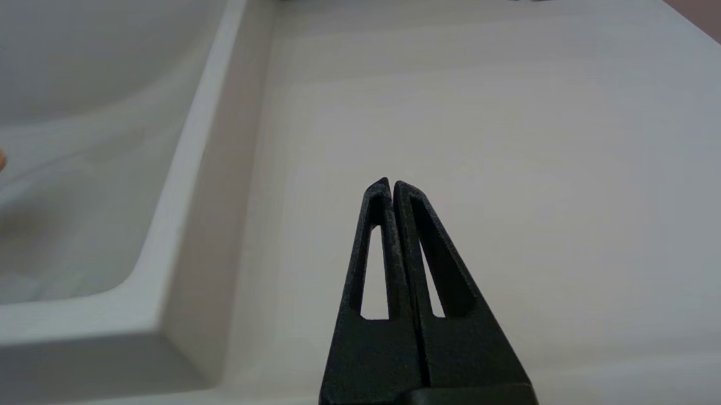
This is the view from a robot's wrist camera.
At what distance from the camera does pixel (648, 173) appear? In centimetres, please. ~24.7 centimetres.
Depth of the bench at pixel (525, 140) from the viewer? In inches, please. ~10.8 inches.
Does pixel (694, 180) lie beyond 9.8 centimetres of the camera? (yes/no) Yes.
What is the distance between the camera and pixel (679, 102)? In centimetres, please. ~28.7 centimetres.
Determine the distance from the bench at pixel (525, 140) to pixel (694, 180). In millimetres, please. ~102 millimetres.
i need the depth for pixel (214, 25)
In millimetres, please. ~370 millimetres.
